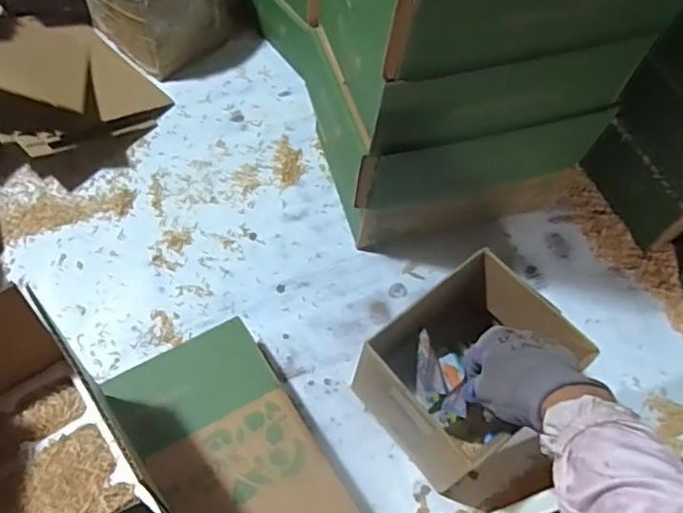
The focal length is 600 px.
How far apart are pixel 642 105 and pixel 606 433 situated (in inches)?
16.33

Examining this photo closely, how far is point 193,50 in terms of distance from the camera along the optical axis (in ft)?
2.754

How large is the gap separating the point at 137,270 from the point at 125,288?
2.6 cm

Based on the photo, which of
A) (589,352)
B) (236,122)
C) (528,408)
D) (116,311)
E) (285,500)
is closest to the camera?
(528,408)

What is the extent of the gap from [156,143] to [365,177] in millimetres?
332

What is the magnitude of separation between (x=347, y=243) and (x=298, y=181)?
0.371ft

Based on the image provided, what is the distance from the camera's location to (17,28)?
775mm

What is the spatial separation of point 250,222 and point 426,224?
21.3cm

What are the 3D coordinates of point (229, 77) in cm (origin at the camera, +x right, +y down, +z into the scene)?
(-16.3, -25.3, 85.7)

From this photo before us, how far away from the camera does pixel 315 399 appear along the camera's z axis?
62.8cm

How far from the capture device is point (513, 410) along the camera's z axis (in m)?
0.443

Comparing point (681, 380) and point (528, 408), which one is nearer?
point (528, 408)

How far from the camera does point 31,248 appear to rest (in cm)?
69.4

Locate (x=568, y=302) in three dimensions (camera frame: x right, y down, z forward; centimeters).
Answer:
(25.7, 5.4, 71.3)

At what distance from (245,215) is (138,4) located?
0.951ft

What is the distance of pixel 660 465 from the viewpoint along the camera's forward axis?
363 mm

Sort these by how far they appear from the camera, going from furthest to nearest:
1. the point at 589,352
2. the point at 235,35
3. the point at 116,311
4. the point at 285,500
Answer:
the point at 235,35 → the point at 116,311 → the point at 589,352 → the point at 285,500

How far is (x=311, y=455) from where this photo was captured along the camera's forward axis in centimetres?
52.1

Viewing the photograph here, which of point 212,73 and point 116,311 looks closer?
point 116,311

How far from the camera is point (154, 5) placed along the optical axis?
0.736 metres

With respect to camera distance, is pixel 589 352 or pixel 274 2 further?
pixel 274 2

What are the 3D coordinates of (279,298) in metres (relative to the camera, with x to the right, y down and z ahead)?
(-0.073, 0.049, 0.686)

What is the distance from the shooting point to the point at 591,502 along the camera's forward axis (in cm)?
36.9
